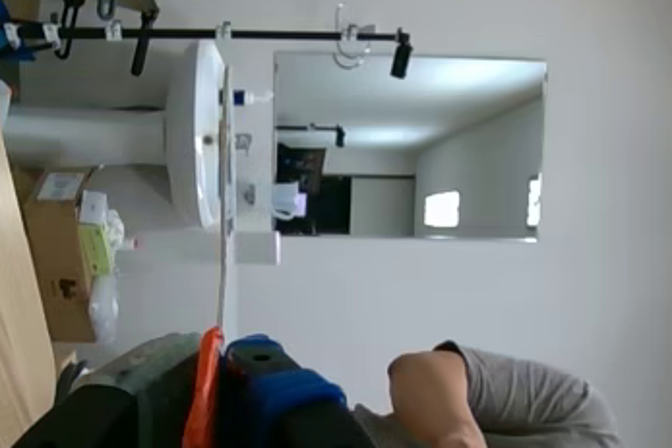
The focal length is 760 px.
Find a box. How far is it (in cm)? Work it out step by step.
Location: (51, 196)
Edge pixels: (53, 171), (55, 340)
Size in the image = √((55 − 53)² + (340 − 171)²) = 169 px
Actual size ≈ 47.5 cm
Depth = focal length × actual size ÷ size in the image = 760 × 47.5 ÷ 169 = 213.6 cm
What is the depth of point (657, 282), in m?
2.414
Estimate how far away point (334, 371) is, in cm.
250.8
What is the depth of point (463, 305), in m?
2.463
